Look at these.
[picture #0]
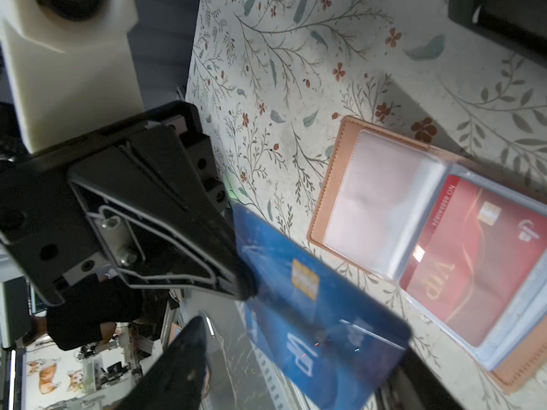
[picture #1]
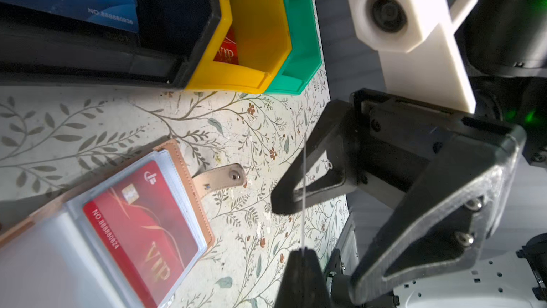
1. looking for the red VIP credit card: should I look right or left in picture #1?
Left.
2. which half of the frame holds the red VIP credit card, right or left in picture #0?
Right.
